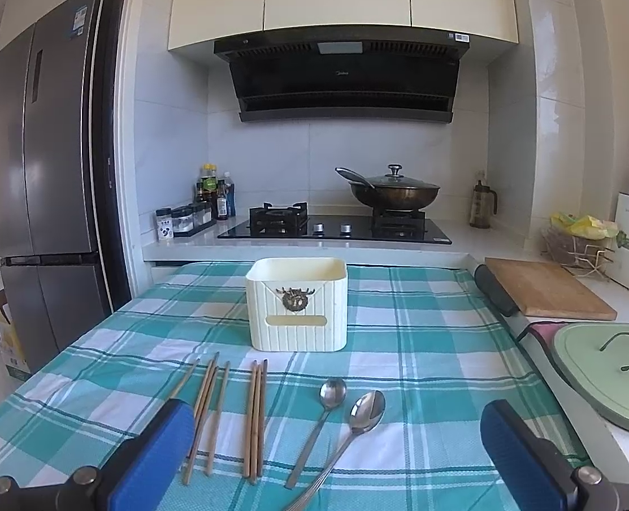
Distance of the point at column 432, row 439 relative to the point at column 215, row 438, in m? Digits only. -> 0.259
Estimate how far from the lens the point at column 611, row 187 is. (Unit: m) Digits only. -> 0.706
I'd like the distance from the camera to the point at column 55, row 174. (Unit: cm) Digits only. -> 100.1
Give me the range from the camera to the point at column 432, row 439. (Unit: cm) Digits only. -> 34.8
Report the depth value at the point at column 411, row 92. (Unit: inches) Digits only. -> 48.1
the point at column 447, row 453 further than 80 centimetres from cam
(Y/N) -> N
